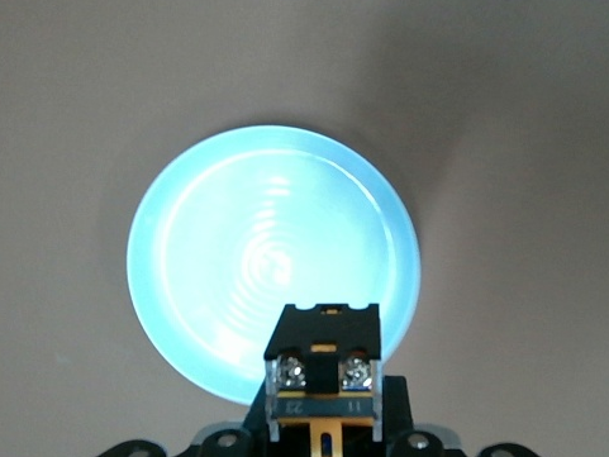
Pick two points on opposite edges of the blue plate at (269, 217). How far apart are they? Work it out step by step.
Actual span ≈ 18.4 cm
Edge pixels: (133, 301), (407, 211)
Span in pixels = sqrt((407 - 133)^2 + (301 - 211)^2) = 288 px
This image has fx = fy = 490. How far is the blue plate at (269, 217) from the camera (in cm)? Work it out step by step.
Depth = focal length * actual span / span in pixels = 490 * 18.4 / 288 = 31.3 cm
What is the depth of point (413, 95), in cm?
31.3
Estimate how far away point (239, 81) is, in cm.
30.6
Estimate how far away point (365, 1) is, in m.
0.301
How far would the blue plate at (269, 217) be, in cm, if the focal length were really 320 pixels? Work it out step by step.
Depth = focal length * actual span / span in pixels = 320 * 18.4 / 288 = 20.4 cm
